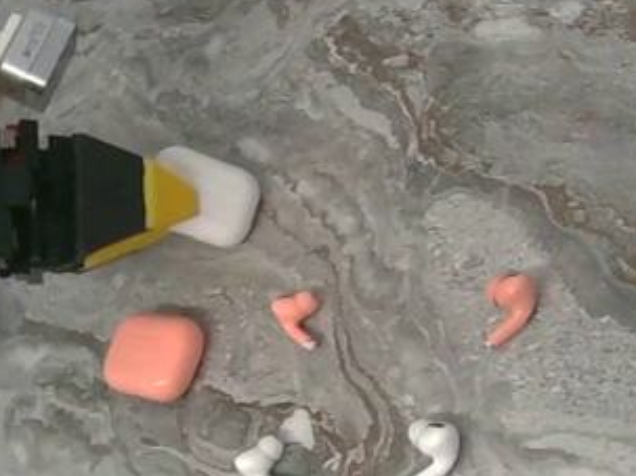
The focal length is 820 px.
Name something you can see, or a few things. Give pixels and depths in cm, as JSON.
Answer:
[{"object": "earbuds", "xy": [431, 453], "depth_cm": 31.6}]

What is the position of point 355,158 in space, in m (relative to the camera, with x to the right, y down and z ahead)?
(0.020, -0.041, 0.430)

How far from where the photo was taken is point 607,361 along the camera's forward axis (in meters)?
0.302

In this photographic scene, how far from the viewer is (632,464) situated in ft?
0.918

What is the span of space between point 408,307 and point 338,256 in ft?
0.174

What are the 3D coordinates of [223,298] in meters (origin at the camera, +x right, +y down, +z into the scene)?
(-0.050, 0.033, 0.437)

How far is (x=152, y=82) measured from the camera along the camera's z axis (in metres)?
0.582

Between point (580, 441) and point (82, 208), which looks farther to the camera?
point (82, 208)

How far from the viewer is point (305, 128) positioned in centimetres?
46.4

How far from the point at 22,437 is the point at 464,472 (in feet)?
0.949

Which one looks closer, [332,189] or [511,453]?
[511,453]

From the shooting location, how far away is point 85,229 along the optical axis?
380mm

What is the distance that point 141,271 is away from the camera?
1.604 ft

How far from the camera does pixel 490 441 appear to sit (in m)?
0.314

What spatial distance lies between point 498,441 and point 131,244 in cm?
20.5

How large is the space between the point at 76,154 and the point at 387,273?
0.152 m

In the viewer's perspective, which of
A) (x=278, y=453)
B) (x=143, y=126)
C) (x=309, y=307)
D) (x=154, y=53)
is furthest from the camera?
(x=154, y=53)

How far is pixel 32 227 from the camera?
14.67 inches
